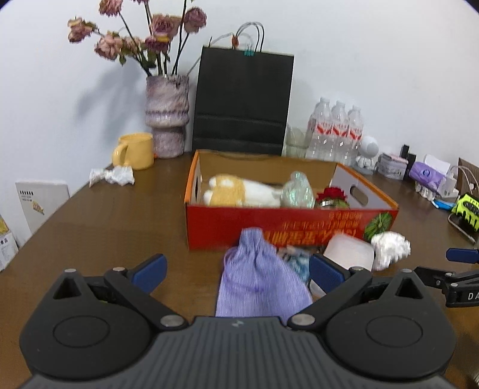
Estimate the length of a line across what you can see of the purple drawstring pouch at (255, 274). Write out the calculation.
Real span ≈ 8.6 cm
Endpoints: (222, 270), (302, 280)
Apparent span = sqrt((302 - 222)^2 + (280 - 270)^2) = 81 px
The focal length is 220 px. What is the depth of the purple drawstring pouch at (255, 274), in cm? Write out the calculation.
Distance from the camera = focal length * real span / apparent span = 220 * 8.6 / 81 = 23.4 cm
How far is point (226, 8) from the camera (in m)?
0.508
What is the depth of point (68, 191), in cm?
76.5
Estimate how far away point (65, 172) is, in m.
0.725
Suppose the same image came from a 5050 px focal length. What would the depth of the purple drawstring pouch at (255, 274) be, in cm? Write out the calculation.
Distance from the camera = focal length * real span / apparent span = 5050 * 8.6 / 81 = 536.2 cm
